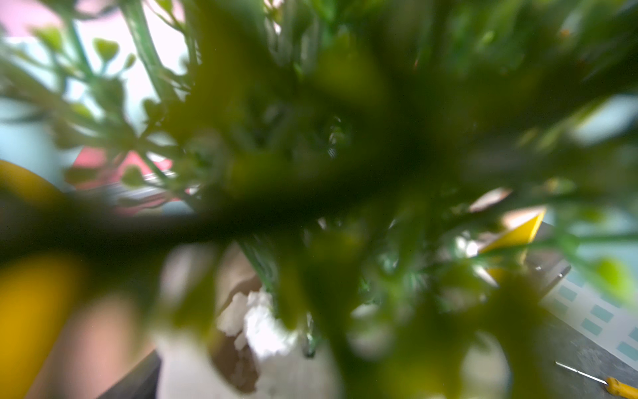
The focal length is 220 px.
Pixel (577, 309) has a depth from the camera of 55.1 cm.
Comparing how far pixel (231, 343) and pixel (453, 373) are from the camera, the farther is pixel (231, 343).
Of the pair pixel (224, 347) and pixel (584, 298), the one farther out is pixel (584, 298).
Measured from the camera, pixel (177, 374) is 6.3 cm away.
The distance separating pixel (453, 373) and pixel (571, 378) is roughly 68.0 cm.
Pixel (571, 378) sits 44.7 cm from the camera.
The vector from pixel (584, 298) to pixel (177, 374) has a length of 84.0 cm.
